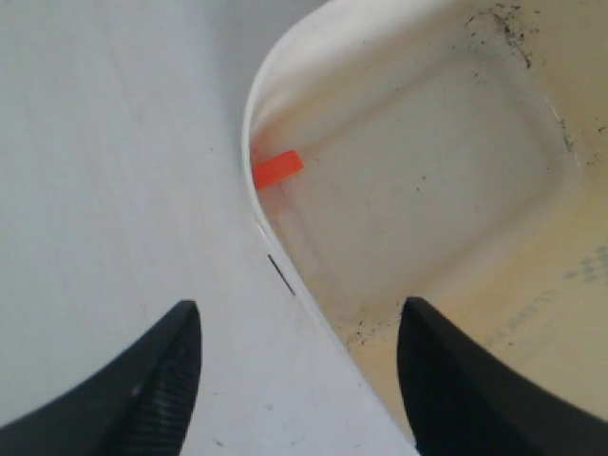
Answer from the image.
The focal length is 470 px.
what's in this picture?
a scuffed, off-white bin with a small red block in it sits on a pale surface, with two dark gripper fingers at the bottom of the view.
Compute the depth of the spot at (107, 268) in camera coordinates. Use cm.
26.9 centimetres
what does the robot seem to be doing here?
it looks like it may be reaching to pick up or has just dropped a small red block in a bin, though it's hard to tell which.
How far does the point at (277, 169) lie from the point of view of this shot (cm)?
28.4 centimetres
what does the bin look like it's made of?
it looks like plastic.
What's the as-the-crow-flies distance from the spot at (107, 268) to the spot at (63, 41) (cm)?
13.3 centimetres
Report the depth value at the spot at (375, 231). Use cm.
30.1 centimetres
